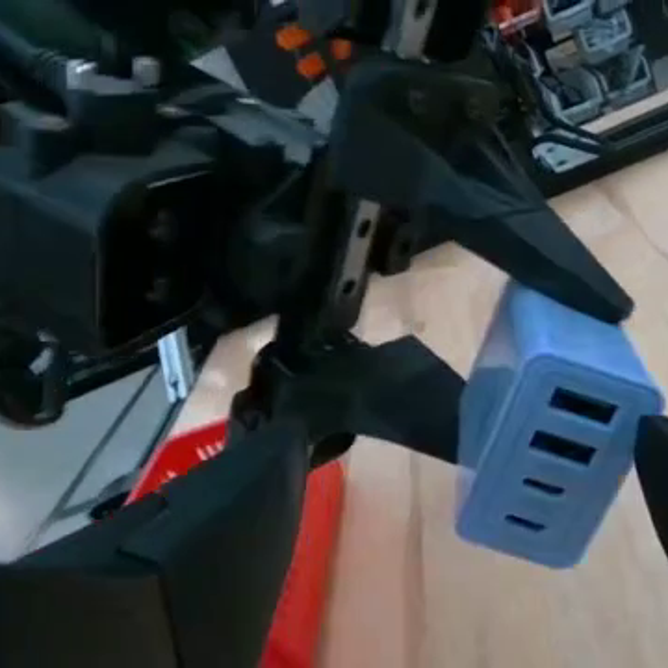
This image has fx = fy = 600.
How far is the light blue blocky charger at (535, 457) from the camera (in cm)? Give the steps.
Actual size ≈ 5.0 cm
Endpoints: (495, 550), (595, 322)
Size in the image = √((595 − 495)² + (550 − 322)²) = 249 px
Depth = focal length × actual size ÷ size in the image = 600 × 5.0 ÷ 249 = 12.0 cm
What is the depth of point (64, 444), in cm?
276.5
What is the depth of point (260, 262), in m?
0.166
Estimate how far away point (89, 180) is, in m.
0.128
